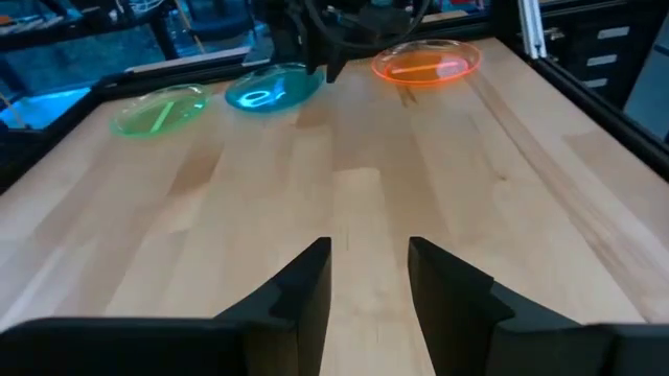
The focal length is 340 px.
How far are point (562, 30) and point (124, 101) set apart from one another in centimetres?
77.2

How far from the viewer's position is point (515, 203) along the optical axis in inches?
11.50

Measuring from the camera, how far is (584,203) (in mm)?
281

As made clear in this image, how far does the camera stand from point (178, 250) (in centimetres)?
31.3

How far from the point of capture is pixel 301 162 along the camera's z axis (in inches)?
15.24

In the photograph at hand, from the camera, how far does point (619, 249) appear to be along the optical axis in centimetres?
24.5

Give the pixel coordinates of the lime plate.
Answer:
(158, 110)

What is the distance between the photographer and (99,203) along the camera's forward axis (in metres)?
0.389

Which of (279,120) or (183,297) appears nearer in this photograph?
(183,297)

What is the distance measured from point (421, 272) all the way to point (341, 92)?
0.446 m

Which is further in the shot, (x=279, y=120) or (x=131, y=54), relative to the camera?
(x=131, y=54)

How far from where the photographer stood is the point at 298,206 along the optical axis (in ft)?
1.093

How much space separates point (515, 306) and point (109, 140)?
591mm

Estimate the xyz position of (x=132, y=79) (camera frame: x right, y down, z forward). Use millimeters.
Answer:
(-397, -216, 649)

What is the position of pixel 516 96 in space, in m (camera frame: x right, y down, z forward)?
(0.224, -0.119, 0.420)

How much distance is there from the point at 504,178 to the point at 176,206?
334mm

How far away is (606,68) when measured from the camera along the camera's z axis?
596mm

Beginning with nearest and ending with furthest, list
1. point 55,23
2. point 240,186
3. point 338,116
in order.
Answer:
point 240,186 < point 338,116 < point 55,23
